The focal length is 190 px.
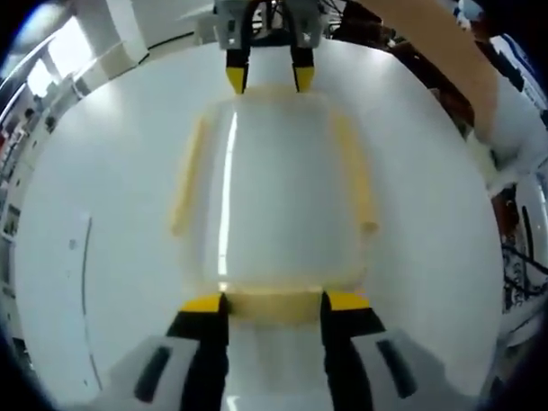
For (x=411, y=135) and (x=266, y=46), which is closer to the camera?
(x=411, y=135)

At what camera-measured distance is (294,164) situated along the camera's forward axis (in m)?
0.16

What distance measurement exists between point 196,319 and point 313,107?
22.5 centimetres

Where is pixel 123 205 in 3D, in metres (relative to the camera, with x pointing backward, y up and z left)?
(-0.149, 0.000, 0.153)

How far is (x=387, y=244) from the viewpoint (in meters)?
0.13

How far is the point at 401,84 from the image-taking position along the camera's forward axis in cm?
24.5

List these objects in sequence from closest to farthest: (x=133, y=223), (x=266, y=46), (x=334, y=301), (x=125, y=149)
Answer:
(x=334, y=301)
(x=133, y=223)
(x=125, y=149)
(x=266, y=46)

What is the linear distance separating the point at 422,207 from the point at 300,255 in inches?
5.28

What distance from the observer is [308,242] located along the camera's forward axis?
134 millimetres

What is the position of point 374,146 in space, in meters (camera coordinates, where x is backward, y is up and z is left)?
(-0.174, 0.063, -0.107)

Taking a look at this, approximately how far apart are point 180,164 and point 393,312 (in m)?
0.23

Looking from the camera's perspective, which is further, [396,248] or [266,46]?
[266,46]

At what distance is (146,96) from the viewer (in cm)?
23.0

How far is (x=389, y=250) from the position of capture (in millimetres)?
131

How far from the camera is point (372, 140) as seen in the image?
177 millimetres

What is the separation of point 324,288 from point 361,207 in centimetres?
7.4

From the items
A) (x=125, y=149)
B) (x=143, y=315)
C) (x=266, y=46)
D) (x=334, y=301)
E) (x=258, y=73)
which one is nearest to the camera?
(x=334, y=301)

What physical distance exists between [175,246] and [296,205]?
0.338 feet

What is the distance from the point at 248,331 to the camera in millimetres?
108

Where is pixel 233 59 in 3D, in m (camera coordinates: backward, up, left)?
(-0.150, 0.150, 0.041)

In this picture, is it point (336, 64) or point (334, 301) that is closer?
point (334, 301)

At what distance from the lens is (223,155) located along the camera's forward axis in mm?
169

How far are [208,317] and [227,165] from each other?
12.6cm
